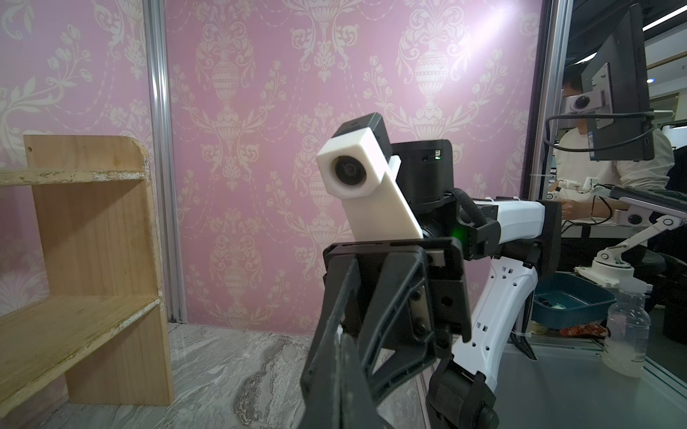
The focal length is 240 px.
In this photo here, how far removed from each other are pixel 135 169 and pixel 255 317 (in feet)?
1.753

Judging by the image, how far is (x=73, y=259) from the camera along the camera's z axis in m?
0.429

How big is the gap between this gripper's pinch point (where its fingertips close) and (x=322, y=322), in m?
0.034

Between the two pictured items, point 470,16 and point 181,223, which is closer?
point 470,16

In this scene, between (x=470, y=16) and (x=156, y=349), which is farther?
(x=470, y=16)

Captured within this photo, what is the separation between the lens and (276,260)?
73.3cm

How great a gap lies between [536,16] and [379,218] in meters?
0.726

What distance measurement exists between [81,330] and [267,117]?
54.8 centimetres

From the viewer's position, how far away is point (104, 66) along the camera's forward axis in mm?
556

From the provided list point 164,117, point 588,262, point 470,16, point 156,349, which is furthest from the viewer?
point 588,262

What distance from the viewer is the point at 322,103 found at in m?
0.652

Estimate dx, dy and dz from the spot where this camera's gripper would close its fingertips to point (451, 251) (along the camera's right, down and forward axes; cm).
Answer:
(7.0, -2.7, 5.8)

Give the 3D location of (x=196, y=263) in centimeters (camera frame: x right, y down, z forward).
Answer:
(-45.7, 15.8, 76.6)

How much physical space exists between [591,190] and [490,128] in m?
0.287

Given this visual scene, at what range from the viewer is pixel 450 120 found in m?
0.618

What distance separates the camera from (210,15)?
65.5cm

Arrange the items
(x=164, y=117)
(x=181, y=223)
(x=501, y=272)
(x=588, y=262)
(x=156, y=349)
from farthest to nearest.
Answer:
1. (x=588, y=262)
2. (x=181, y=223)
3. (x=164, y=117)
4. (x=156, y=349)
5. (x=501, y=272)

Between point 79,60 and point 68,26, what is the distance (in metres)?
0.055

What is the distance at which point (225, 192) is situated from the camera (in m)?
0.721

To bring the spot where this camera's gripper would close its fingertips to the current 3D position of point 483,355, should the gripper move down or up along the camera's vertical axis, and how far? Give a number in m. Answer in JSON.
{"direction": "down", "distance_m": 0.151}

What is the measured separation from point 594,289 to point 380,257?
95.7cm

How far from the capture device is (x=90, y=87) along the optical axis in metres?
0.531

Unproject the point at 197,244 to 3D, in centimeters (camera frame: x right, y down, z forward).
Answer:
(-44.9, 10.1, 75.7)

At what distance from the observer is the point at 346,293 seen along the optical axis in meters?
0.140

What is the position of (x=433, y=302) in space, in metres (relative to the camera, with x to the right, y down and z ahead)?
(0.060, 0.056, 0.157)

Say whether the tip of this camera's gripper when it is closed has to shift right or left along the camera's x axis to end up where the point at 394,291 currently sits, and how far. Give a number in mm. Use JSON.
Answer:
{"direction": "right", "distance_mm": 30}

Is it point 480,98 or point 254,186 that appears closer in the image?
point 480,98
